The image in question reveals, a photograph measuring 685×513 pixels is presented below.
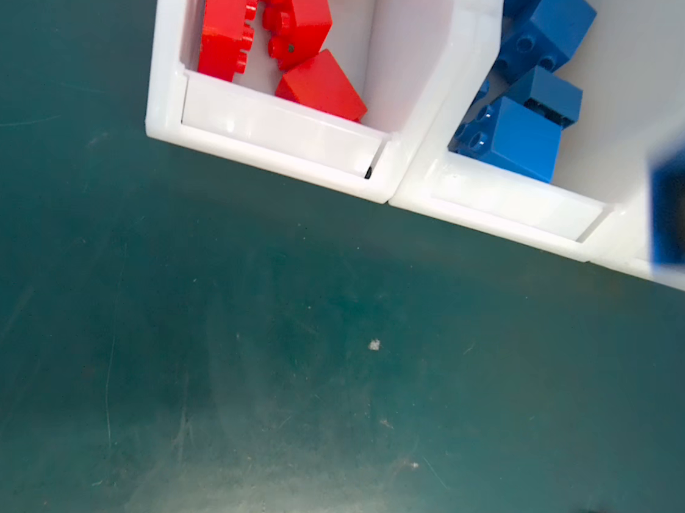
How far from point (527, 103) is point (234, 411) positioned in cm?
21.3

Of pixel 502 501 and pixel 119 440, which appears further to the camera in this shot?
pixel 502 501

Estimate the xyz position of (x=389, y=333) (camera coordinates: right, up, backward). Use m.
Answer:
(0.022, -0.040, -0.231)

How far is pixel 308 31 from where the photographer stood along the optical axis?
209mm

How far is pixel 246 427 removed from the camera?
190mm

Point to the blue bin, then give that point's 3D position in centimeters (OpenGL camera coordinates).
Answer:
[516,209], at (8.1, 2.0, -23.2)

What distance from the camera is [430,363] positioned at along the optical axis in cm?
23.8

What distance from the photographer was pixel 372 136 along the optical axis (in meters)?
0.197

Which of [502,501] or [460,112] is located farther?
[502,501]

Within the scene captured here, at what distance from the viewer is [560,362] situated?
273 mm

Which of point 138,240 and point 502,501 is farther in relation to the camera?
point 502,501

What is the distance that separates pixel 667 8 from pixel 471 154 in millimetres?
107

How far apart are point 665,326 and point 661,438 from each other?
64 millimetres

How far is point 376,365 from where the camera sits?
224 mm

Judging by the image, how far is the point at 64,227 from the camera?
0.560 feet

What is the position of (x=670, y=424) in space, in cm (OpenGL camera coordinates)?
(19.1, -9.7, -29.8)

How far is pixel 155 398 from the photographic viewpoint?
0.174 m

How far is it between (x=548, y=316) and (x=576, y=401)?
0.048 metres
